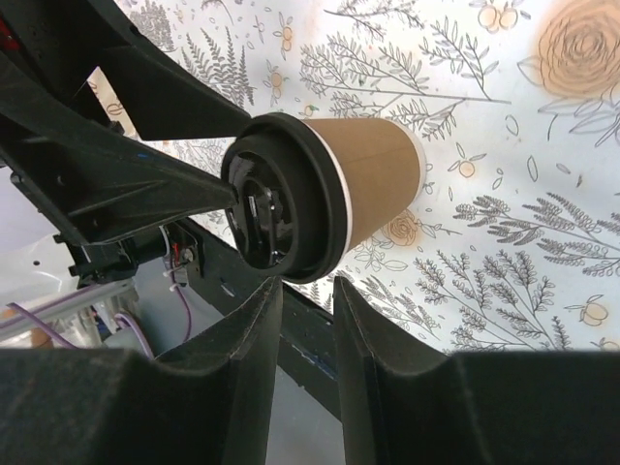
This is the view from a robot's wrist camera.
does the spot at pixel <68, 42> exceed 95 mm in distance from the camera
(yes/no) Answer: yes
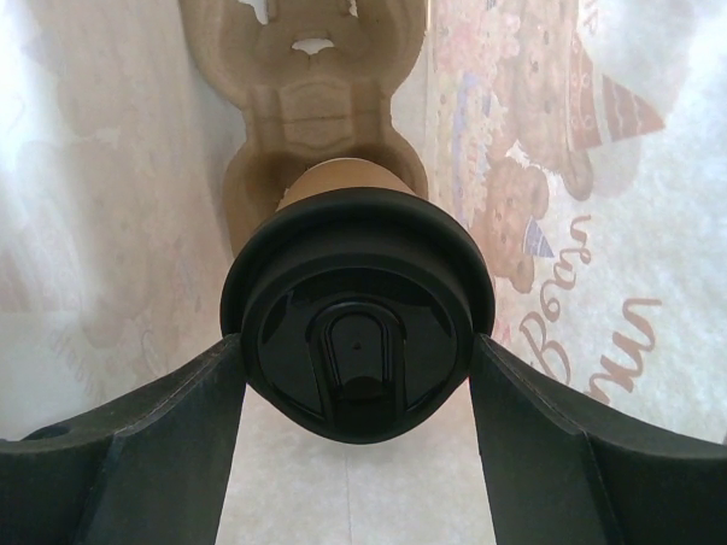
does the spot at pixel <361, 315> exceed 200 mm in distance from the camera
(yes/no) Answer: no
